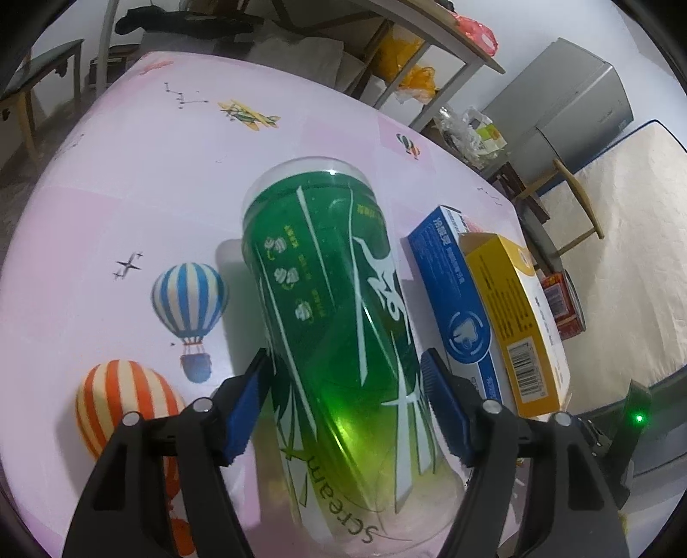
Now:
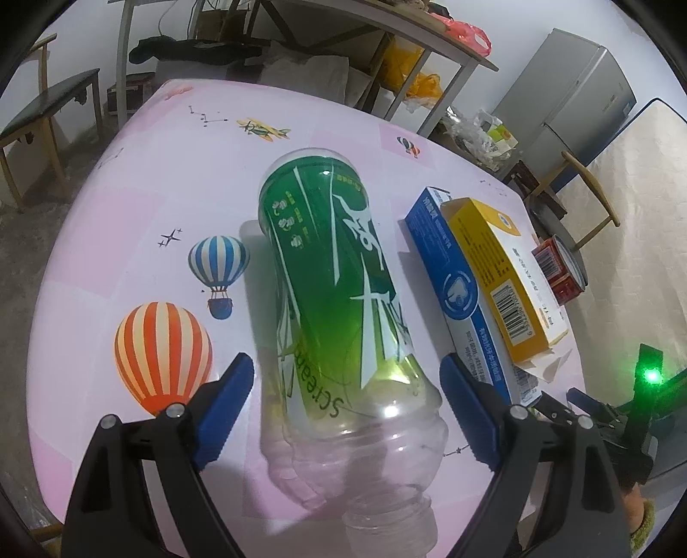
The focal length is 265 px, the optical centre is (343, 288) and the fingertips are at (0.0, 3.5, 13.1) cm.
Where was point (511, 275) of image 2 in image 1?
[533, 332]
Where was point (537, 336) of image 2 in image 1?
[550, 398]
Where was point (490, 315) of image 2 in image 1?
[502, 367]
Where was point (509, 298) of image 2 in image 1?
[527, 356]
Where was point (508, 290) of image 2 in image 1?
[527, 347]
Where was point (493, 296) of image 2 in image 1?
[510, 350]
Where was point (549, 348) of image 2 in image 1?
[559, 410]
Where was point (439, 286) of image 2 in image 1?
[444, 322]
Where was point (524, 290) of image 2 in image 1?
[543, 347]
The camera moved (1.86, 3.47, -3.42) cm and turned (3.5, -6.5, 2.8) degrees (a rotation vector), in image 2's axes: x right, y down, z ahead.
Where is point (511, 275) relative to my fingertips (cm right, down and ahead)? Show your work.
Match in image 1: (533, 332)
Lens distortion: too large to triangulate
Estimated depth ≈ 14.1 cm
Right of the camera ≈ 10.5 cm
Down from the camera ≈ -0.9 cm
From the fingertips = (right, down, depth) − fingertips = (10.5, -0.9, 14.1) − (0.0, 3.5, 13.1) = (10.5, -4.4, 1.0) cm
Between the fingers? no
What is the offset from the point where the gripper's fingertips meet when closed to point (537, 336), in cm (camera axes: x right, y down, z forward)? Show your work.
Match in image 1: (550, 398)
Lens distortion: too large to triangulate
Estimated depth ≈ 12.3 cm
Right of the camera ≈ 11.4 cm
Down from the camera ≈ 2.8 cm
From the fingertips = (right, down, depth) − fingertips = (11.4, 2.8, 12.3) − (0.0, 3.5, 13.1) = (11.4, -0.7, -0.8) cm
Between the fingers? no
